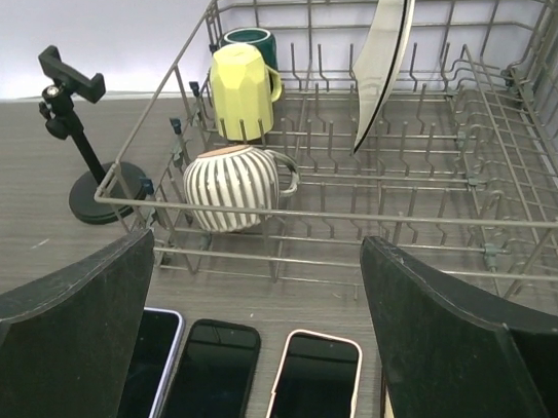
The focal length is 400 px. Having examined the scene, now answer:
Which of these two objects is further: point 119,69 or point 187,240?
point 119,69

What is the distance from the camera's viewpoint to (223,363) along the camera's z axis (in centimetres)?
39.7

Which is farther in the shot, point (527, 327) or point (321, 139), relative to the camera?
point (321, 139)

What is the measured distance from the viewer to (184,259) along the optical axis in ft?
1.604

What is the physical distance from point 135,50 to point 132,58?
17mm

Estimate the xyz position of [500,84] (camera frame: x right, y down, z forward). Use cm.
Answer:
(36.1, -20.2, 65.7)

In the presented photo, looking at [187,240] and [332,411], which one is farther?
[187,240]

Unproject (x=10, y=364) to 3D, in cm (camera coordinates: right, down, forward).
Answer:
(-4.5, 2.6, 6.6)

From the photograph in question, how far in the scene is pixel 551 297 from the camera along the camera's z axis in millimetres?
428

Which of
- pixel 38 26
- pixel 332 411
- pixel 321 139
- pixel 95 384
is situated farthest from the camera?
pixel 38 26

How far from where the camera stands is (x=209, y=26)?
60.7 cm

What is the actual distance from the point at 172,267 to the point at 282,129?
10.88 inches

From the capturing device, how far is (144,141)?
0.641m

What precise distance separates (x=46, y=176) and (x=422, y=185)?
1.814ft

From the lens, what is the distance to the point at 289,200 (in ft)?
1.728

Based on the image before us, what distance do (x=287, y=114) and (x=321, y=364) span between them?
402 millimetres

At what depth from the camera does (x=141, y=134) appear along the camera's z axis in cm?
65.4

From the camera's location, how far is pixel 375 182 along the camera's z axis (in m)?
0.542

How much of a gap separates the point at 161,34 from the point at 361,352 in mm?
598

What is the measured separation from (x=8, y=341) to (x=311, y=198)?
18.74 inches

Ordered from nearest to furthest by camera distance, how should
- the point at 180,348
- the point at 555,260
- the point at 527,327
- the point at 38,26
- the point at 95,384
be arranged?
the point at 527,327, the point at 95,384, the point at 180,348, the point at 555,260, the point at 38,26

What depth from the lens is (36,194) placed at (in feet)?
1.904

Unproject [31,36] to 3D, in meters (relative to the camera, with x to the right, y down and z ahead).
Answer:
(-0.453, -0.316, 0.701)
